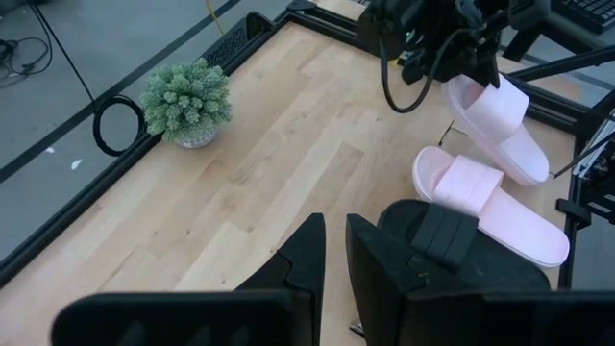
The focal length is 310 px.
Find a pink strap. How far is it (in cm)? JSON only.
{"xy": [471, 181], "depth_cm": 47.4}
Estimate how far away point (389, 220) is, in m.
0.464
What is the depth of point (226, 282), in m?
0.464
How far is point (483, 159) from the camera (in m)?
0.625
